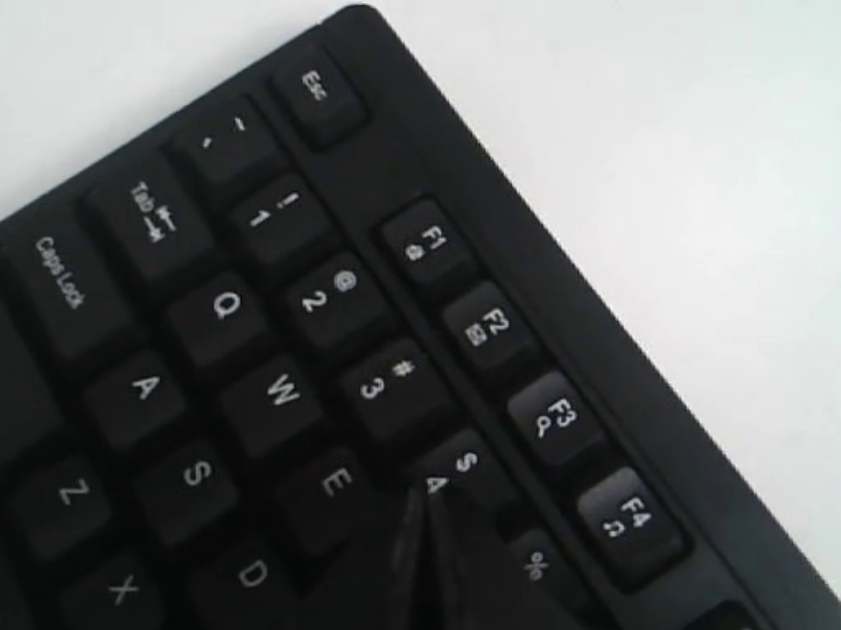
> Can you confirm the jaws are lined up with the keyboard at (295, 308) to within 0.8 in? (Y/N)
N
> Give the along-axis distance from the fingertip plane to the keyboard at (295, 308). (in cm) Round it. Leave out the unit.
3
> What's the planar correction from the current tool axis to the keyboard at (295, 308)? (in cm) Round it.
left 2 / up 3
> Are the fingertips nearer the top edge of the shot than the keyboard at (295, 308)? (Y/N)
N
